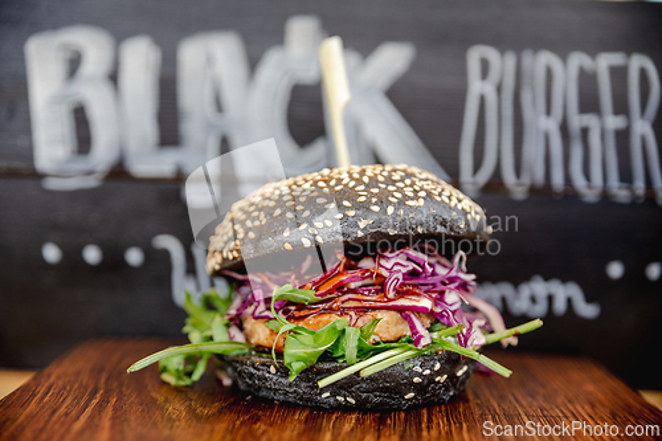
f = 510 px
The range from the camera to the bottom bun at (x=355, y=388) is 205 mm.
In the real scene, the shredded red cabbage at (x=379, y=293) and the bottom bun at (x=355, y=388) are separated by 40 mm, point to point.
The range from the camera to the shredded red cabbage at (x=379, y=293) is 217 mm.
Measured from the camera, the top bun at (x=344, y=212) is 203 mm away.
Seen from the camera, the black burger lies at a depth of 216 mm.
